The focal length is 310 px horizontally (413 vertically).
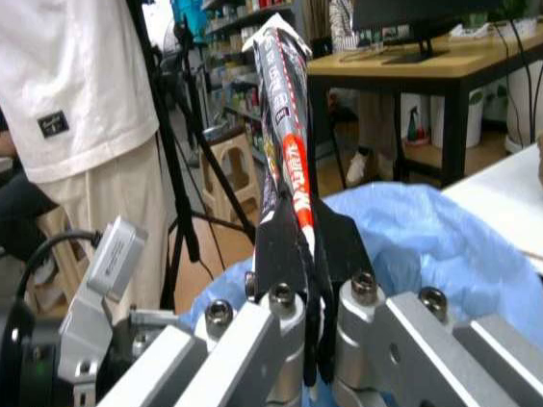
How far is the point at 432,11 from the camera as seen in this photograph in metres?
1.038

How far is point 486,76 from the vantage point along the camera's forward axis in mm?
969

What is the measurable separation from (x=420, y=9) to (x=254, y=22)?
2035mm

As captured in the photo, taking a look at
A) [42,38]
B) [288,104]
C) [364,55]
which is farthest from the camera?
[364,55]

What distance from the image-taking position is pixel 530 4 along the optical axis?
1.935 metres

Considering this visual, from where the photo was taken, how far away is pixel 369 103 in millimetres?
1921

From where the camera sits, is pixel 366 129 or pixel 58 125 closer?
pixel 58 125

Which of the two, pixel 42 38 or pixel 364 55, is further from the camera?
pixel 364 55

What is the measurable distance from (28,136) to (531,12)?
260.2 cm

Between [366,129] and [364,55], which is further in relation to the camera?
[366,129]

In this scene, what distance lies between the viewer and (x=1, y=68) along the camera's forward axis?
596 mm

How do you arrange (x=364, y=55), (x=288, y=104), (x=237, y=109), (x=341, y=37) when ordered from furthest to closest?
(x=237, y=109), (x=341, y=37), (x=364, y=55), (x=288, y=104)

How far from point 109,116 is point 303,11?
7.033ft

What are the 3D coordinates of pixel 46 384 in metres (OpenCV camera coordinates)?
(-0.179, 0.108, 0.240)

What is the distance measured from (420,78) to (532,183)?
0.821 metres

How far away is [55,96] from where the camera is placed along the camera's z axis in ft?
2.047

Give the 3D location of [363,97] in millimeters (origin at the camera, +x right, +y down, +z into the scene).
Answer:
(568, -492, 1940)

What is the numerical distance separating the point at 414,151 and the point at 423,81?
5.342 ft

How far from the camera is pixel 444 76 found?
3.098 feet

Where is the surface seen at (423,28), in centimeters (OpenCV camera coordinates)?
(56.2, -48.7, 116.3)

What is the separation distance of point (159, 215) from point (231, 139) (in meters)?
1.480

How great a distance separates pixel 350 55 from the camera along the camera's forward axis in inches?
62.39

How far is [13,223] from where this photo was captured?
167.1 cm
